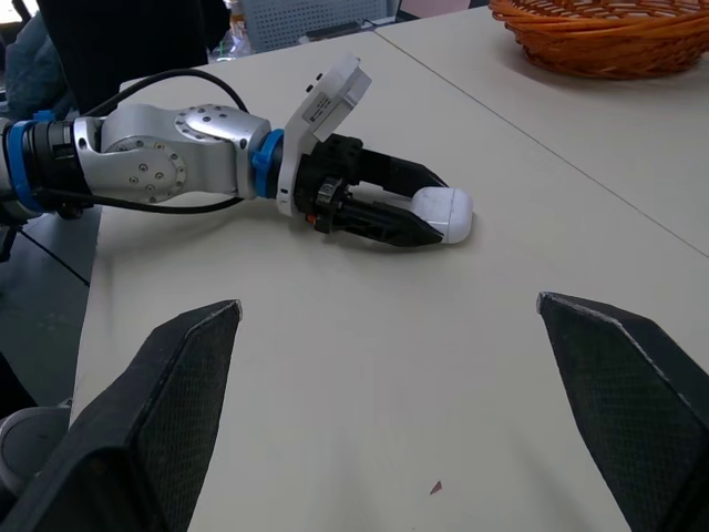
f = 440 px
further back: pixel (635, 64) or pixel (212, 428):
Pixel (635, 64)
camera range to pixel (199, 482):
7.7 centimeters
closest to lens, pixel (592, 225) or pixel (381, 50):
Pixel (592, 225)
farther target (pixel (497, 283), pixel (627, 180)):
Pixel (627, 180)
